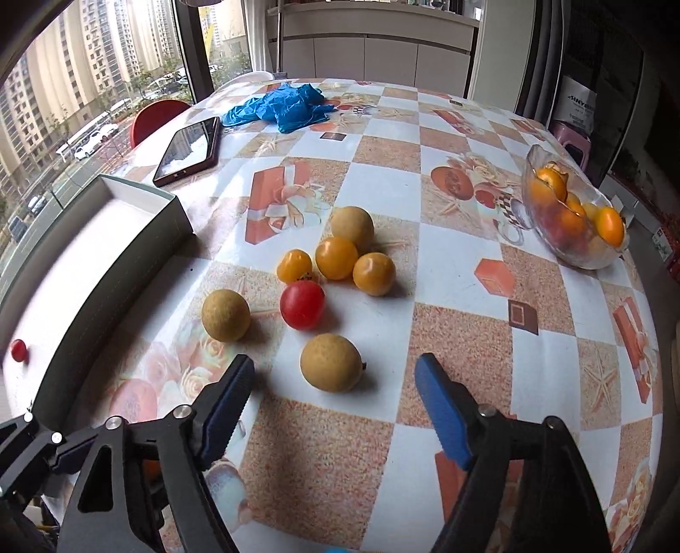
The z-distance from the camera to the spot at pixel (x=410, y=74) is 1019 mm.
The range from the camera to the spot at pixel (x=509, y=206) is 188 mm.
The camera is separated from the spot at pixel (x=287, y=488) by 91 mm.
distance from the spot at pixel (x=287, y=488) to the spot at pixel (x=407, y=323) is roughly 102 mm
